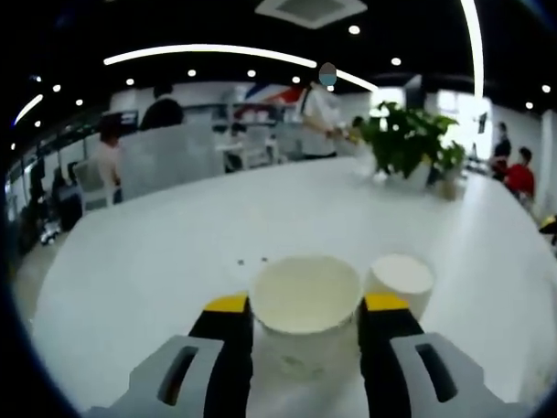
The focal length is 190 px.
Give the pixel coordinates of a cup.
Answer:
(305,302)

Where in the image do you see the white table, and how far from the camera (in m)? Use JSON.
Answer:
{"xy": [152, 251], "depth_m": 0.295}

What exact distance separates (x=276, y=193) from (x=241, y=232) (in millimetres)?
233

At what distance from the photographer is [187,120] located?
3.966 m

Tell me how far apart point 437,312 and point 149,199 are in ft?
2.621

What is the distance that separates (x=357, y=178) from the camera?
2.279ft

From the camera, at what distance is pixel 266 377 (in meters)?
0.116

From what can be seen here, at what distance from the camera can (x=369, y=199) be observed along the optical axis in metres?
0.477

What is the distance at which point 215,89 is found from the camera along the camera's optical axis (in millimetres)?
4102

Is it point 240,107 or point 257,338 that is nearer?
point 257,338

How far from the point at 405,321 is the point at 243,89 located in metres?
5.596

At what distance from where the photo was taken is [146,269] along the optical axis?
0.814 feet

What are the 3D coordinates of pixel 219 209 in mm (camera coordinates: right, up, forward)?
(-145, 0, 467)

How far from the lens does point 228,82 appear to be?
4.211 m

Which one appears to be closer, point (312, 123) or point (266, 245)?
point (266, 245)

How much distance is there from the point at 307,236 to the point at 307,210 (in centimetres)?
11.2

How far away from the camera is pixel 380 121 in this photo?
47.7cm

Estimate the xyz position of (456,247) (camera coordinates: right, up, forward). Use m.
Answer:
(0.323, -0.071, 0.239)

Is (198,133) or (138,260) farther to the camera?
(198,133)
